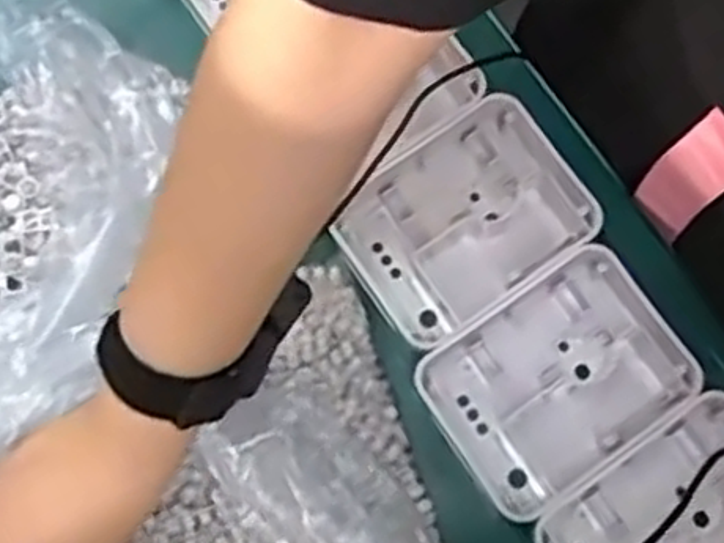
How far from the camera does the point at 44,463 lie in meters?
0.458

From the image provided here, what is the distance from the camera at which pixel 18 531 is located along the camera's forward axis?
443mm

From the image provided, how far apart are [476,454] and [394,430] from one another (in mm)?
48

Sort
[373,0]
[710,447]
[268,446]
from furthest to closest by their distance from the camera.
[710,447] > [268,446] > [373,0]

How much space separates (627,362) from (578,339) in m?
0.029

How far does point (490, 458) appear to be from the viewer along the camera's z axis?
55.4cm

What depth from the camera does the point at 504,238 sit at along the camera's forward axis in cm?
57.7

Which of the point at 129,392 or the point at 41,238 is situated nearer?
the point at 129,392

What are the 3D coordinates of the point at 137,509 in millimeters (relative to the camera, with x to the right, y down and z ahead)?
(-94, 100, 449)

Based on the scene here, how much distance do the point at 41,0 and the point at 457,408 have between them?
31.7 cm

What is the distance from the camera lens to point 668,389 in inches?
21.84

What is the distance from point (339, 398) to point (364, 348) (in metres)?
0.033

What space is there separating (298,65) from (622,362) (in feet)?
0.974

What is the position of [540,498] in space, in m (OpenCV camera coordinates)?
(0.095, 0.120, 0.553)

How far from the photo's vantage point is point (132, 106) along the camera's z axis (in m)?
0.540

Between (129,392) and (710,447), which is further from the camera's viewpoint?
(710,447)

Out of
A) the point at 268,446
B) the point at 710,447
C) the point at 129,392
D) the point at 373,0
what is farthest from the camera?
the point at 710,447

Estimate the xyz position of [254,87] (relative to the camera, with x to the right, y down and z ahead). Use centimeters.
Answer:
(-3.6, -6.2, 34.7)

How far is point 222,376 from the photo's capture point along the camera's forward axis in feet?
1.401

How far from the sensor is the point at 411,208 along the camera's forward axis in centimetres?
58.4

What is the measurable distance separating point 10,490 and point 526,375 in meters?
0.271

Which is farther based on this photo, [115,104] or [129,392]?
[115,104]

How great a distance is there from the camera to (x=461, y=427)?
21.99 inches
